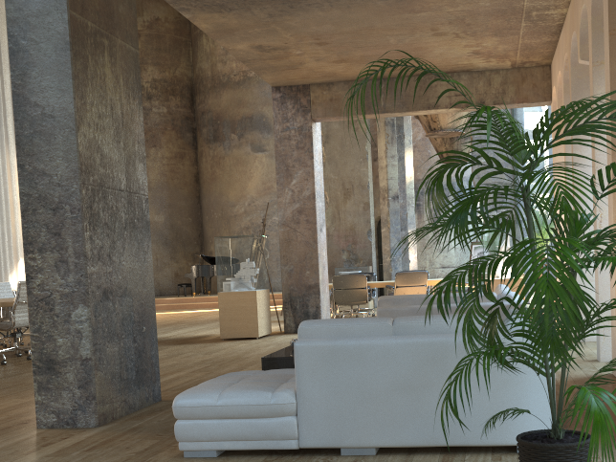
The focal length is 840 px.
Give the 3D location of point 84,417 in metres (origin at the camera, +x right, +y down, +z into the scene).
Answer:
(-1.51, 1.26, 5.69)

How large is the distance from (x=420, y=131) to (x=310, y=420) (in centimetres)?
2264

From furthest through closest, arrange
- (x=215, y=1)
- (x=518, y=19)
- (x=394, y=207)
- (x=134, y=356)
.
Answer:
(x=394, y=207) → (x=518, y=19) → (x=215, y=1) → (x=134, y=356)

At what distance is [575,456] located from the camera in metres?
3.14

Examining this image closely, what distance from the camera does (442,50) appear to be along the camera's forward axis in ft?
37.9

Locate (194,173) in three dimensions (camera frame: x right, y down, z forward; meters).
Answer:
(-3.86, -1.92, 29.61)

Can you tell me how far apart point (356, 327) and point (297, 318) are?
8.85 m

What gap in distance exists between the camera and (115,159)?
20.7 feet

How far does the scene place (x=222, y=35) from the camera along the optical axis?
10567 mm

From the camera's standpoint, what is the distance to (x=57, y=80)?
5803mm

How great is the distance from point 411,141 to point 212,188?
7566 mm

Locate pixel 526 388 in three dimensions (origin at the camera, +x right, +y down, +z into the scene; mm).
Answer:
(1112, 799, 4160)

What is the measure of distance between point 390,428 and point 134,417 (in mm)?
2404

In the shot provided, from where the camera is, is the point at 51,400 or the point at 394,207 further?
the point at 394,207

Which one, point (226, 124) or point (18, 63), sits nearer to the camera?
point (18, 63)

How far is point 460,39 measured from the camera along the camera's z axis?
11040 mm

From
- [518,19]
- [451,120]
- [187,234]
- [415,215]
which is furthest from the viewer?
[187,234]

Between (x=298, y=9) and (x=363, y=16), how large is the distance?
0.82m

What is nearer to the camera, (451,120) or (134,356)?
(134,356)

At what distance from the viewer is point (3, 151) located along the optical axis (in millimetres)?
20375

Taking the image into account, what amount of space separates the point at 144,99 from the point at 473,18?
65.7ft

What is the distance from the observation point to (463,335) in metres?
3.41

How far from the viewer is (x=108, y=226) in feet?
20.0
